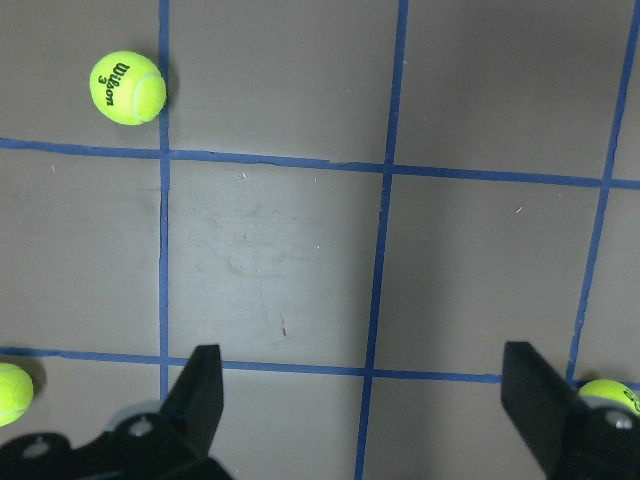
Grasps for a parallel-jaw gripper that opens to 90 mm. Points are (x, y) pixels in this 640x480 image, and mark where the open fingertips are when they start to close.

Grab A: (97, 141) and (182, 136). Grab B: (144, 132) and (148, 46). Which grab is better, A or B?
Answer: B

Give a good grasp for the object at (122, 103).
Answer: [[122, 134], [140, 42]]

